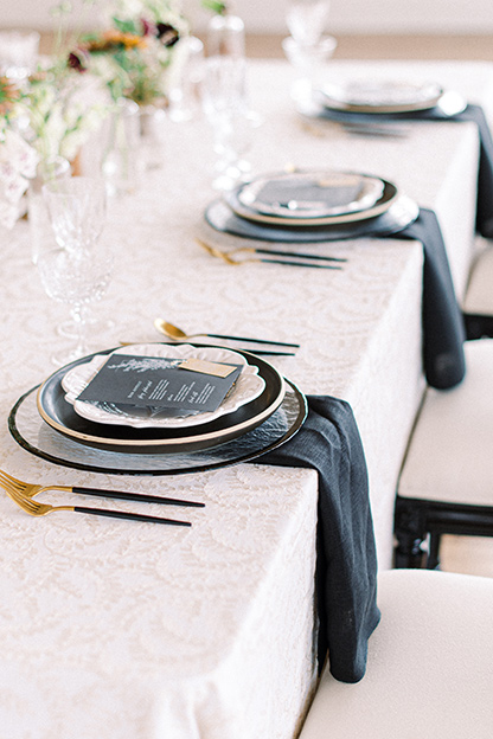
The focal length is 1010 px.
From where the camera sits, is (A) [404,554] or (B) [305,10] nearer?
(A) [404,554]

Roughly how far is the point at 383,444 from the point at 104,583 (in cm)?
68

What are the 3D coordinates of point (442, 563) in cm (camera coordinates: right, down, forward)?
(42, 42, 219)

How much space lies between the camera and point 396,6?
730cm

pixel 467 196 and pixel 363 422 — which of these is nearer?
pixel 363 422

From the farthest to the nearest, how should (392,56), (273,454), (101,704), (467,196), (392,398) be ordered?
(392,56), (467,196), (392,398), (273,454), (101,704)

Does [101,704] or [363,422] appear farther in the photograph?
[363,422]

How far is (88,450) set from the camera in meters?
1.04

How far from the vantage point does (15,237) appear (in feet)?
5.75

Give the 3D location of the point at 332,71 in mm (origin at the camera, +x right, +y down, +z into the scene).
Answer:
(244, -847, 2850)

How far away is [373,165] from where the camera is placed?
2.03 metres

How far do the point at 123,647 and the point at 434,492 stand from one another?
2.92ft

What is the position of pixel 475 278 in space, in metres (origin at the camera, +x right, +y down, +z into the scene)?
(0.52, -0.20, 2.28)

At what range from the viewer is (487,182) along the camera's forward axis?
7.93 ft

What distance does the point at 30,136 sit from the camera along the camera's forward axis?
183 cm

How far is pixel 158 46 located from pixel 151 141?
8.2 inches

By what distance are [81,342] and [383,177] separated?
2.95 ft

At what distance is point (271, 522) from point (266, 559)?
54mm

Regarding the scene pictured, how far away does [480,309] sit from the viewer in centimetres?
222

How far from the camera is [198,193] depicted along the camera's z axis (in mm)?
1923

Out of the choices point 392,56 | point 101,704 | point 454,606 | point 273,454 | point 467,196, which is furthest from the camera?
point 392,56

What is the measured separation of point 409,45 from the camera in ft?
22.9

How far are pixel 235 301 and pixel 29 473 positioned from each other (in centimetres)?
50
